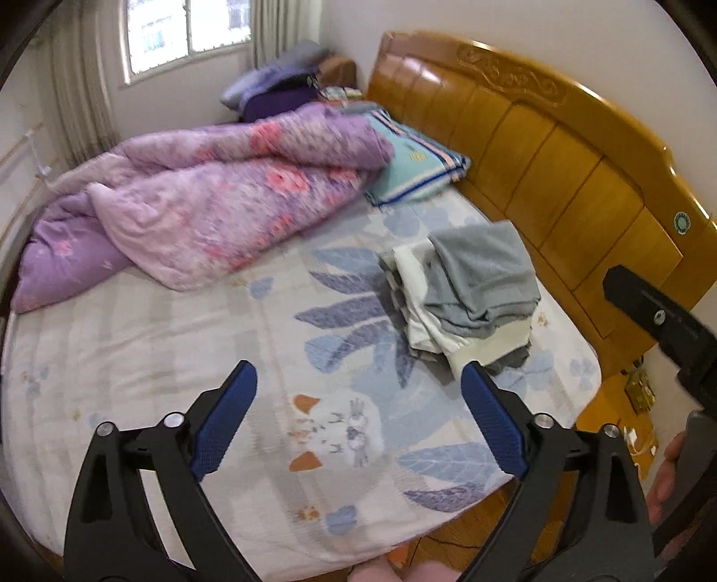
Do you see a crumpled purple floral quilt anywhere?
Yes

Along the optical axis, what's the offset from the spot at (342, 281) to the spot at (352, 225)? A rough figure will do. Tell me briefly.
The spot at (352, 225) sits 13cm further back.

